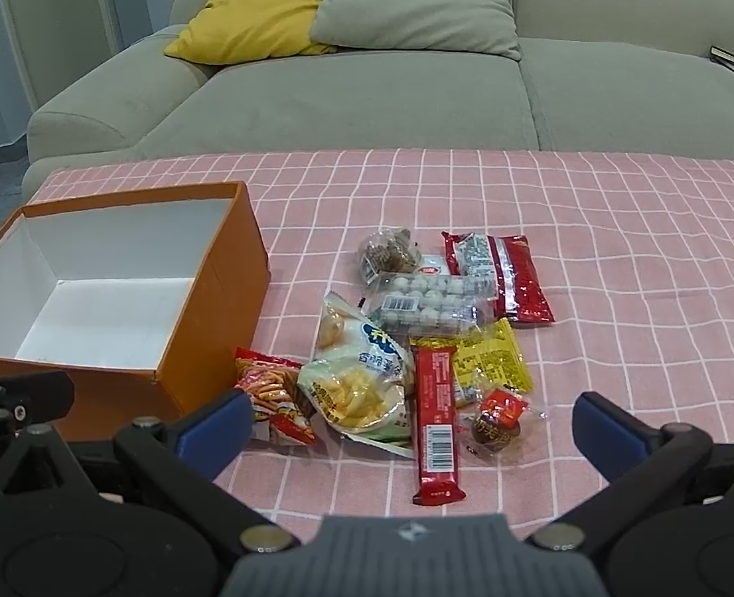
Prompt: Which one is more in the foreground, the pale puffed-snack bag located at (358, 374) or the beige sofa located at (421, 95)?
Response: pale puffed-snack bag

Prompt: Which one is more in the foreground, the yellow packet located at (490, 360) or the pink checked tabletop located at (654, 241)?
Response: yellow packet

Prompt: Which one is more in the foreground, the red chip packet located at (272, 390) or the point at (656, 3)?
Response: red chip packet located at (272, 390)

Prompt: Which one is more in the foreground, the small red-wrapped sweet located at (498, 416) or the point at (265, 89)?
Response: small red-wrapped sweet located at (498, 416)

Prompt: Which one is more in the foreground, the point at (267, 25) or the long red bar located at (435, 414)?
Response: long red bar located at (435, 414)

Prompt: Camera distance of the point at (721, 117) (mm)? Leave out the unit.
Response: 707

